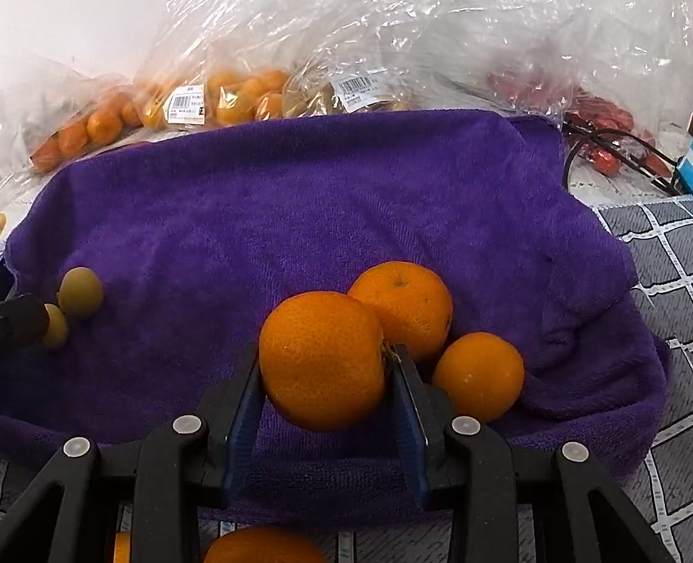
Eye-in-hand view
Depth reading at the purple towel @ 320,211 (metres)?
Depth: 0.208 m.

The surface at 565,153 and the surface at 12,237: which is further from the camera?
The surface at 565,153 is farther.

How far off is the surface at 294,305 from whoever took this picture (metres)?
About 0.107 m from the camera.

